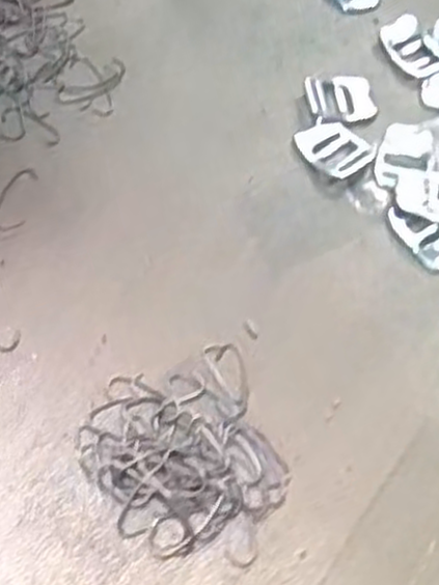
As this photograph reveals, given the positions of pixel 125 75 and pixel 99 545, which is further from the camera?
pixel 125 75

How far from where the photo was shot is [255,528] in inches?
13.27

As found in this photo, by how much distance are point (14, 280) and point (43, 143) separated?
7.8 centimetres

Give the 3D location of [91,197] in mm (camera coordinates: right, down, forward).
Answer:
(-62, -46, 399)

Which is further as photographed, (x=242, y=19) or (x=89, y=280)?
(x=242, y=19)

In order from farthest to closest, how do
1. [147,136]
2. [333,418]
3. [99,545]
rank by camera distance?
[147,136] → [333,418] → [99,545]

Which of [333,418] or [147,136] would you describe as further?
[147,136]

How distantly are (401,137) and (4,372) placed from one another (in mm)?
232

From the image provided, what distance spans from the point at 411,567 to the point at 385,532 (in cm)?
1.5

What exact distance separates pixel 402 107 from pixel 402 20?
0.064m

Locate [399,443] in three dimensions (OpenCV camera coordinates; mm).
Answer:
(74, 62, 360)

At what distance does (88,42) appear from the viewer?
1.459 ft

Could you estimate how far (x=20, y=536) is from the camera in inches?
12.79

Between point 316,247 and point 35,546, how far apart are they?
0.597 ft

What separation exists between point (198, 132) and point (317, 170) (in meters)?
0.063

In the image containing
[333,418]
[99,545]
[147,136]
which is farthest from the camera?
[147,136]

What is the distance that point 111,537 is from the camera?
32.9 centimetres

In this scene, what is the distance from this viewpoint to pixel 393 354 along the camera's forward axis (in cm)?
37.8

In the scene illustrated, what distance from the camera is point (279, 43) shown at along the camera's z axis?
45.6 centimetres

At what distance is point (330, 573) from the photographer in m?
0.334

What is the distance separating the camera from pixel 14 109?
0.417m

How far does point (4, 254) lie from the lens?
0.379m

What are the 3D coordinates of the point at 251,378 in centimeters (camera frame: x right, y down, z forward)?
(1.3, 3.7, 36.5)
